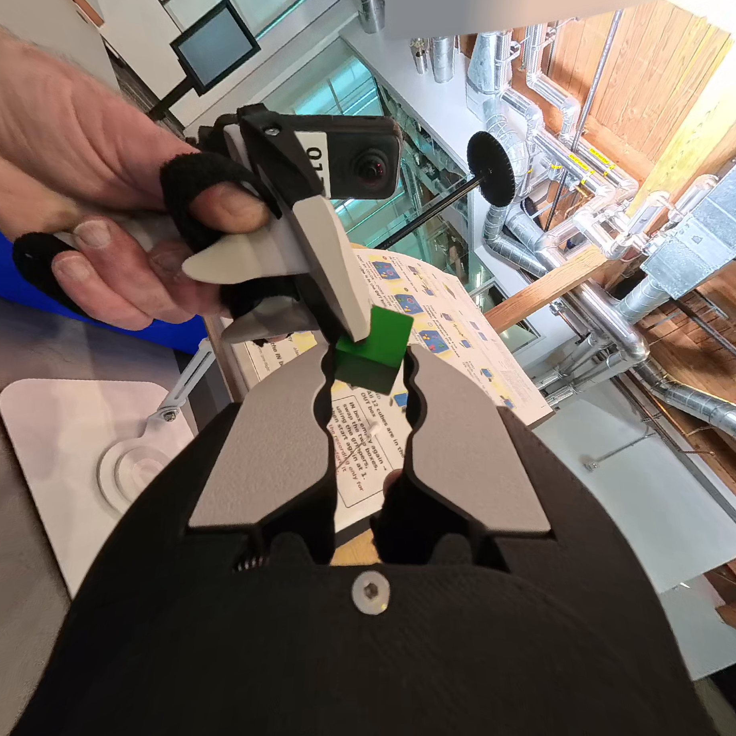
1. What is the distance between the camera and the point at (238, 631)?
Around 4.5 cm
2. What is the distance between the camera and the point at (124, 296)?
Around 14.8 cm
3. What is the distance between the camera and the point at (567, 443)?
Around 397.5 cm
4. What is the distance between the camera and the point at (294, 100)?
Around 454.3 cm
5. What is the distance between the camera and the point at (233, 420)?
Around 8.7 cm
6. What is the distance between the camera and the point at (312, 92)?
Around 455.5 cm
